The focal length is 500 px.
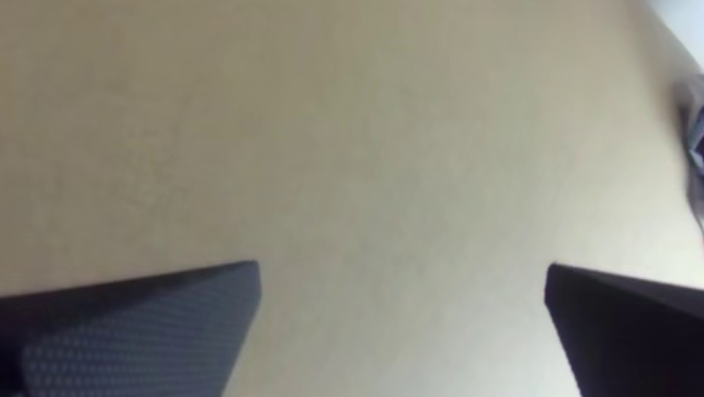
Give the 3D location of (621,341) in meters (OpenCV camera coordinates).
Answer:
(0.046, 0.026, 0.074)

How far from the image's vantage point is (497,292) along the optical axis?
13.81 inches

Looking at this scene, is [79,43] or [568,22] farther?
[568,22]

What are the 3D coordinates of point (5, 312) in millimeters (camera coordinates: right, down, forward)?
(-45, 16, 52)

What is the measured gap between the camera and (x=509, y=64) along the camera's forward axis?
1.286ft

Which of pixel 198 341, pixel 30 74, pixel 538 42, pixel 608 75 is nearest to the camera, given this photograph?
pixel 198 341

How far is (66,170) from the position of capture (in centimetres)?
20.1

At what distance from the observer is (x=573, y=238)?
0.417 metres

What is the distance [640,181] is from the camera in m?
0.518

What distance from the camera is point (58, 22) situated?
0.657ft

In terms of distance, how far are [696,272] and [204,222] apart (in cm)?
71.2

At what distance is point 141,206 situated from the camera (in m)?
0.220

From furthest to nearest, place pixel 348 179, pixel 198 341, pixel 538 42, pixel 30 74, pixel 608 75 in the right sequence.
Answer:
1. pixel 608 75
2. pixel 538 42
3. pixel 348 179
4. pixel 30 74
5. pixel 198 341

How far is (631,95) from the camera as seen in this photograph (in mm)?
535

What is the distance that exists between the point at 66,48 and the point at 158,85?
52mm

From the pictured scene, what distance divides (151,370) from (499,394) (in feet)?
1.081

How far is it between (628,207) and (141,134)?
1.613 feet

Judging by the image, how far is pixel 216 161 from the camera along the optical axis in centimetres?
24.4

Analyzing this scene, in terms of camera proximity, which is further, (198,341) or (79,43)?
(79,43)

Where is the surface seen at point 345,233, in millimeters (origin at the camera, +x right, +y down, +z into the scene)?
(-4, 20, 283)

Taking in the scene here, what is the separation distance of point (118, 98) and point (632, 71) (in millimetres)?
592

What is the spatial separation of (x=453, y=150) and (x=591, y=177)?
197 mm

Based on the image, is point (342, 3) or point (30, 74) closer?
point (30, 74)
